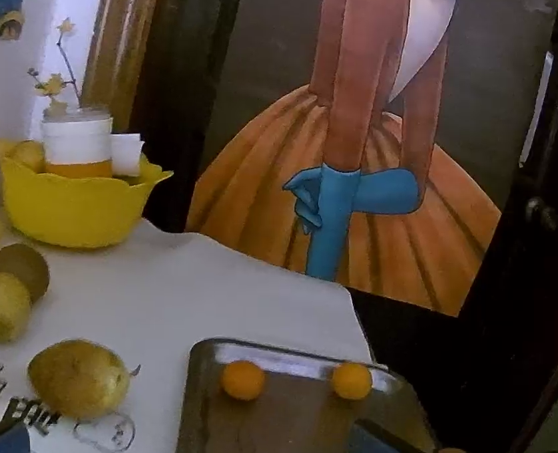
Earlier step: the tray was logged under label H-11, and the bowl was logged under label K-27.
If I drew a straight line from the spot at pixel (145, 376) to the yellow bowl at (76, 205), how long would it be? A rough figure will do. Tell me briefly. Approximately 0.23 m.
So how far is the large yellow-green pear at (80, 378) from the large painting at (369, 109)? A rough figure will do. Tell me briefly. Around 0.76 m.
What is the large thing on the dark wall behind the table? A painting of a figure with blue hands
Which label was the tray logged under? H-11
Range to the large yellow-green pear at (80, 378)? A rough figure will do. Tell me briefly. 0.27 m or so.
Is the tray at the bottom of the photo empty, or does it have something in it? It has small round orange things in it.
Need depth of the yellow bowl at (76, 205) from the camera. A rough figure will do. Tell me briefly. Looks like 0.50 m.
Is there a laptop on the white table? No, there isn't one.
